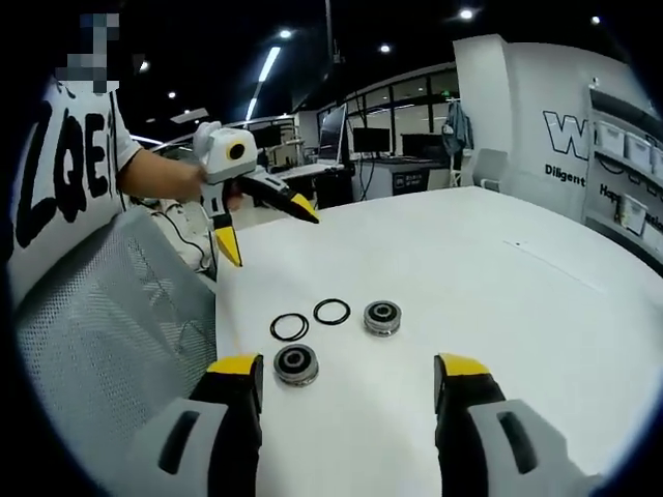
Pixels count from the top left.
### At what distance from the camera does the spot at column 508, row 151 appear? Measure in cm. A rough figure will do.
153 centimetres

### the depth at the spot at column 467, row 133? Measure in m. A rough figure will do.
1.74 metres

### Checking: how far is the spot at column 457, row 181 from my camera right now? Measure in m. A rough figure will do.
2.07 metres

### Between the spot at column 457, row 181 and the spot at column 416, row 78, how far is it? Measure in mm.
2194 millimetres

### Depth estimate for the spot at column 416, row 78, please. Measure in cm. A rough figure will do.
260 centimetres

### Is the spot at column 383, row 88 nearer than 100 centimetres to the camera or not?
No

